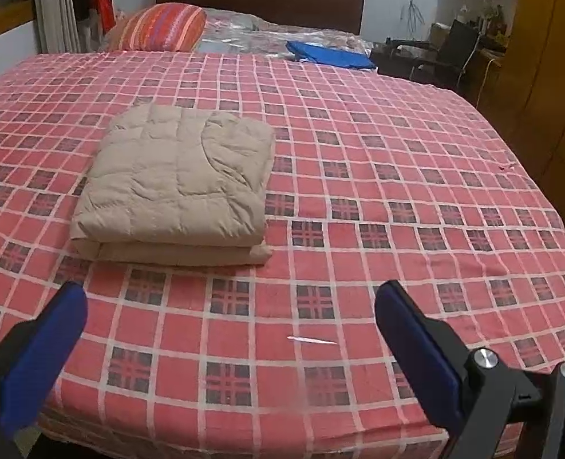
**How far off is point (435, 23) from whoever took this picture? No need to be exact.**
About 264 centimetres.

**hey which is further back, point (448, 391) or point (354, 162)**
Point (354, 162).

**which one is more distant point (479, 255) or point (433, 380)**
Point (479, 255).

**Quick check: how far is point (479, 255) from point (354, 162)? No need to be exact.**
About 26 centimetres.

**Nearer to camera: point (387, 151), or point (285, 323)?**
Point (285, 323).

